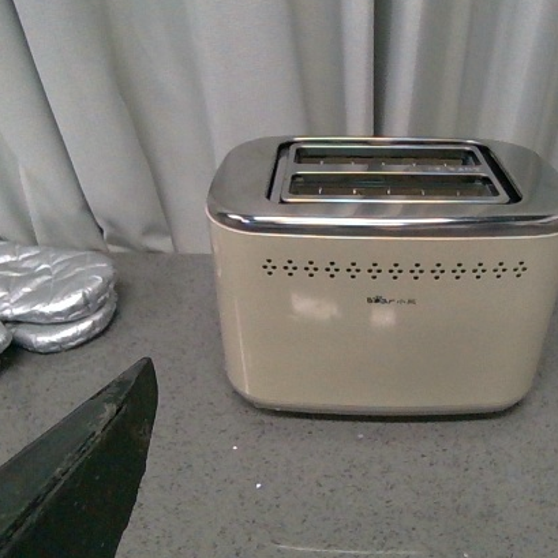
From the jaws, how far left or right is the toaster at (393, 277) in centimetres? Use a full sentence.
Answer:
Measured left/right from the fingertips, the toaster at (393, 277) sits 3.5 cm to the right.
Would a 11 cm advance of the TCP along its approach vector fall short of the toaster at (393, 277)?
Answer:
yep
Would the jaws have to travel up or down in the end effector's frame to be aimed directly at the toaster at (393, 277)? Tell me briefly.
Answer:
Shift down.
